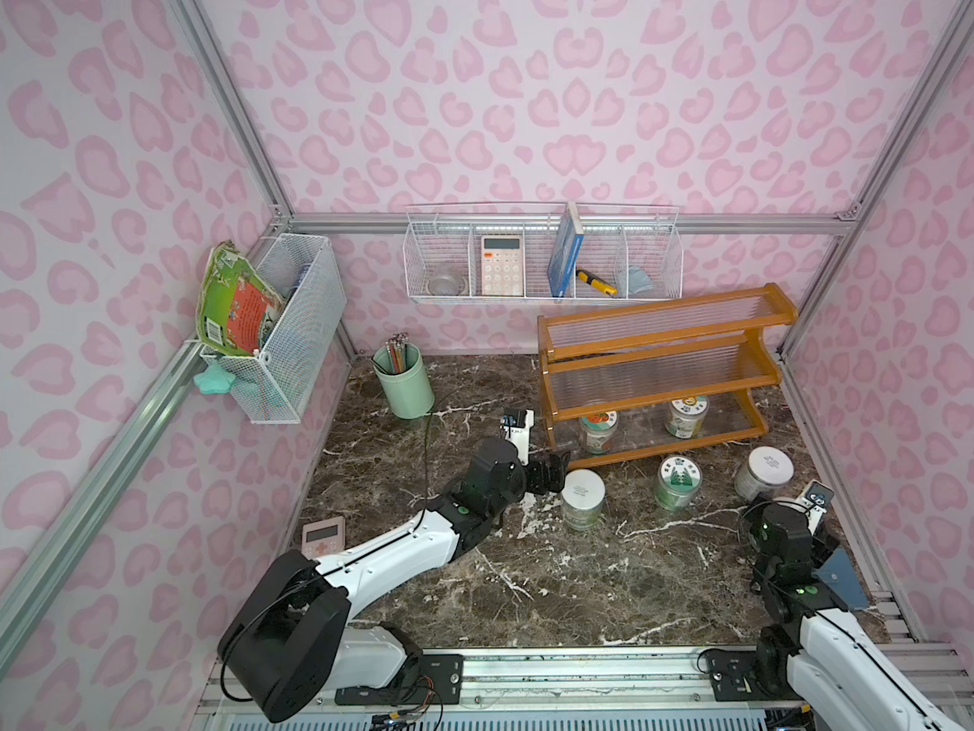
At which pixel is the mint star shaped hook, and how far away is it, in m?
(216, 380), 0.639 m
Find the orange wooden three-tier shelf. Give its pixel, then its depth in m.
(647, 379), 1.137 m
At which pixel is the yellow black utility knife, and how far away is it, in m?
(602, 286), 0.965 m
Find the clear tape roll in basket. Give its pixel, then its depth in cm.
(439, 284), 98.3 cm
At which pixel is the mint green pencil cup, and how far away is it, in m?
(408, 393), 1.035 m
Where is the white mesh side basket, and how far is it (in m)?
(277, 385), 0.743 m
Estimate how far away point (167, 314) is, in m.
0.685
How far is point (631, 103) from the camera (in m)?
0.825
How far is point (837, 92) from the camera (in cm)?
80.3
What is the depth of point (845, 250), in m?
1.002
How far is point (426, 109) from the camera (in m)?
0.832
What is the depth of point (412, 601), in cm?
83.1
